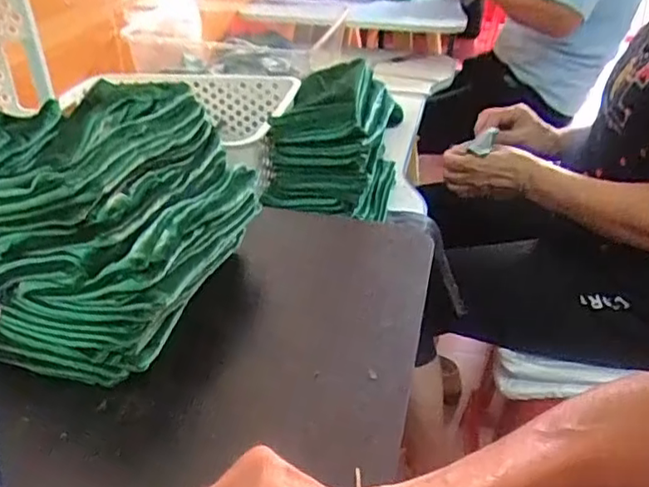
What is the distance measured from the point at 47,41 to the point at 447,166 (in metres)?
0.716

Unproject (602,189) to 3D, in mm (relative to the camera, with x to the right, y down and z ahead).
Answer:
(338, -65, 757)

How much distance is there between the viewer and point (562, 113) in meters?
1.496

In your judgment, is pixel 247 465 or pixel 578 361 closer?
pixel 247 465

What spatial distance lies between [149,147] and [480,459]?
28.1 centimetres

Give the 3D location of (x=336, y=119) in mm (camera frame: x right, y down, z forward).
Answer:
(12, -128, 639)

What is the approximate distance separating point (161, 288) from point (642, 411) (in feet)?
0.935

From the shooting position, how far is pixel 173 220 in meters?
0.418

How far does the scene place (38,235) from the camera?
380 millimetres

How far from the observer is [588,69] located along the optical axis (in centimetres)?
134.3

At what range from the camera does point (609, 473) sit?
0.324 metres

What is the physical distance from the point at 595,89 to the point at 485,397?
758mm

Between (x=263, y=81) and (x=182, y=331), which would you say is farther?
(x=263, y=81)

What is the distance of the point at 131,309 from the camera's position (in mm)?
378

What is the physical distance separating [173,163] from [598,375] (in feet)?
2.100

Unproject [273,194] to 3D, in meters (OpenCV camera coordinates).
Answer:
(-0.057, -0.056, 0.701)

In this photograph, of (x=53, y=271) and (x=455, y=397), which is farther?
(x=455, y=397)

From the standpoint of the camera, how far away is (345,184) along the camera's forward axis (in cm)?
68.3

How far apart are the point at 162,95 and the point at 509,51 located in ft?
3.326

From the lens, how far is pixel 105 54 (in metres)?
1.027

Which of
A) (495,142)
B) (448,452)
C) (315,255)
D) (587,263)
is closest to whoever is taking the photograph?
(315,255)

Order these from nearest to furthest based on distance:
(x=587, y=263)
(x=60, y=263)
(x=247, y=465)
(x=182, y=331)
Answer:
(x=247, y=465) < (x=60, y=263) < (x=182, y=331) < (x=587, y=263)

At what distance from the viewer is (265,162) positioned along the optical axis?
0.694 meters
